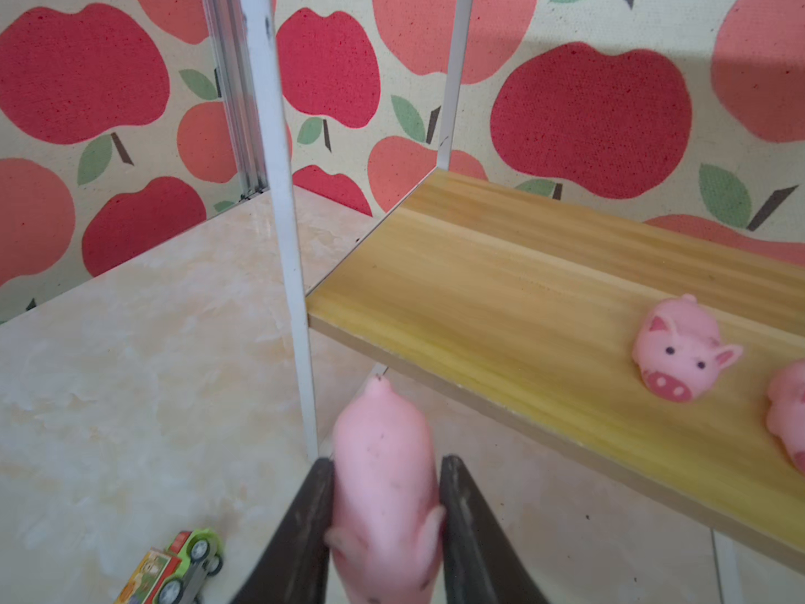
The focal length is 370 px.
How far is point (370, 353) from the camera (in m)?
0.19
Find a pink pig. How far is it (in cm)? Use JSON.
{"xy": [382, 536], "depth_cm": 7.6}
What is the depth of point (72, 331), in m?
0.39
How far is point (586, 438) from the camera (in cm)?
15.2
